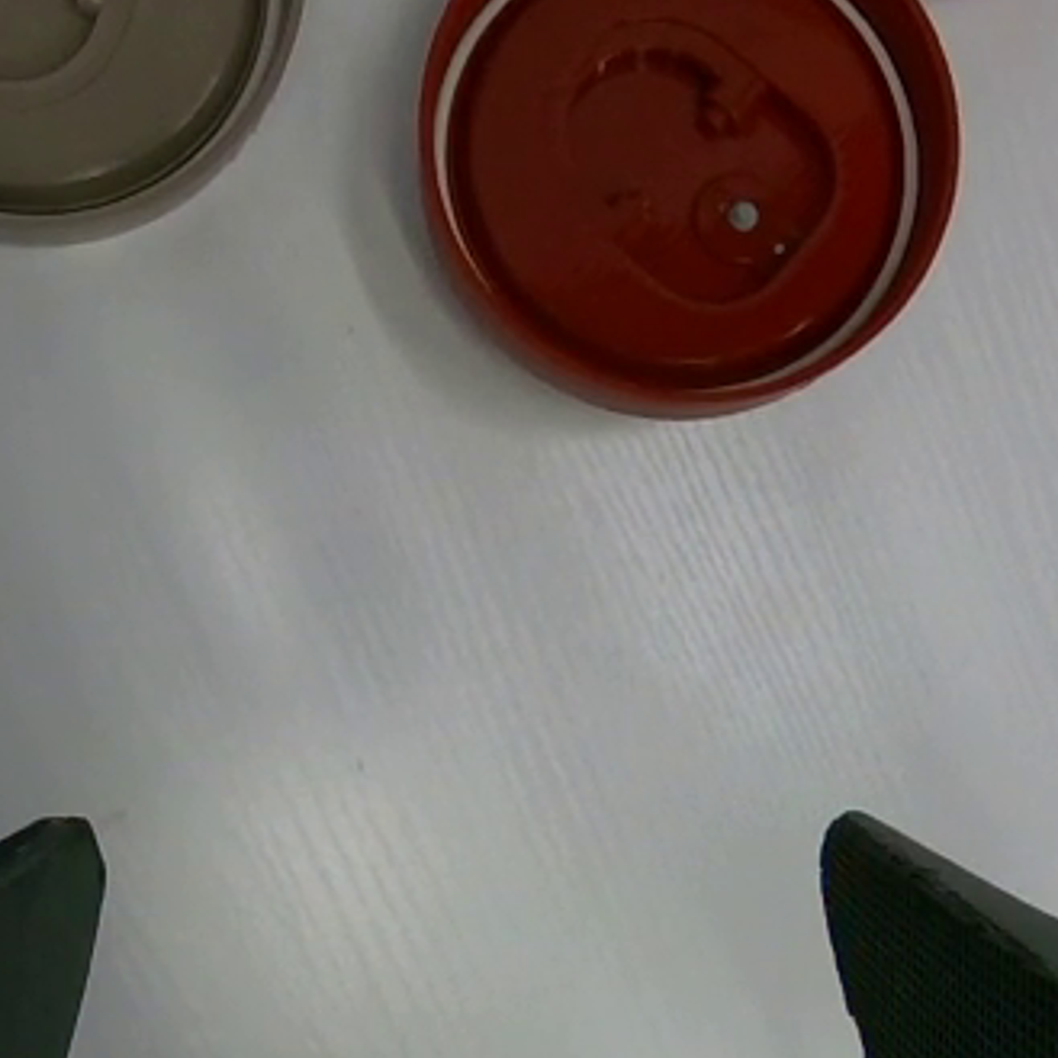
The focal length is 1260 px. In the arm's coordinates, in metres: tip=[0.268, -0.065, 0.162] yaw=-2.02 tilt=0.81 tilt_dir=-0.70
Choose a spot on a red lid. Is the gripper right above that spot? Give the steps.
Red lid: at (693, 123)
Spot straight below the gripper: (304, 712)
Offset right in the picture ≈ 0.088 m
Offset up in the picture ≈ 0.131 m
Picture right, in the arm's axes = (cos(yaw), sin(yaw)) = (cos(-2.02), sin(-2.02)) = (-0.434, -0.901)
Picture up, in the arm's axes = (-sin(yaw), cos(yaw)) = (0.901, -0.434)
Move = offset right × picture right + offset up × picture up = 0.088 × (-0.434, -0.901) + 0.131 × (0.901, -0.434) = (0.080, -0.136) m
Target = tip + move = (0.268, -0.065) + (0.080, -0.136) = (0.348, -0.201) m
Distance to move = √(0.080² + (-0.136)²) = 0.158 m
Lined up (within 0.02 m)? 0.158 ≥ 0.02, so no
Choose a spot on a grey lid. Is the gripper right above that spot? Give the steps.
Grey lid: at (56, 72)
Spot straight below the gripper: (304, 712)
Offset right in the picture ≈ -0.049 m
Offset up in the picture ≈ 0.135 m
Picture right, in the arm's axes = (cos(yaw), sin(yaw)) = (cos(-2.02), sin(-2.02)) = (-0.434, -0.901)
Picture up, in the arm's axes = (-sin(yaw), cos(yaw)) = (0.901, -0.434)
Move = offset right × picture right + offset up × picture up = -0.049 × (-0.434, -0.901) + 0.135 × (0.901, -0.434) = (0.143, -0.014) m
Target = tip + move = (0.268, -0.065) + (0.143, -0.014) = (0.411, -0.079) m
Distance to move = √(0.143² + (-0.014)²) = 0.144 m
Lined up (within 0.02 m)? 0.144 ≥ 0.02, so no
